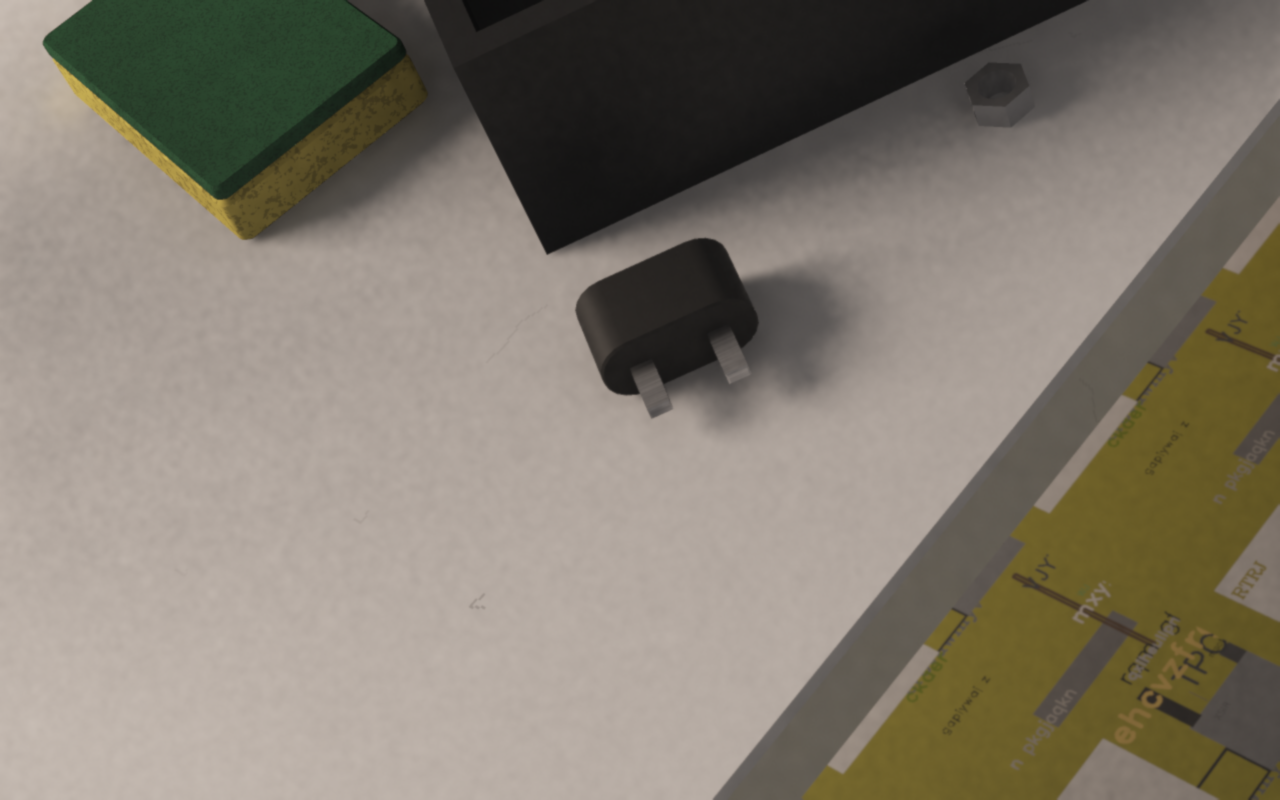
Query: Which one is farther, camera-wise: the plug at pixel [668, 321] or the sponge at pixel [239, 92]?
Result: The sponge is deeper.
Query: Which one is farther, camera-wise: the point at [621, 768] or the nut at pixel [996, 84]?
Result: The nut at pixel [996, 84] is deeper.
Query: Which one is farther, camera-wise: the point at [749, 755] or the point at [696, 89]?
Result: The point at [696, 89] is deeper.
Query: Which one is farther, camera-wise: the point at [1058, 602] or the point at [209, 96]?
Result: The point at [1058, 602] is deeper.
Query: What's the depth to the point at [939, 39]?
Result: About 739 millimetres from the camera.
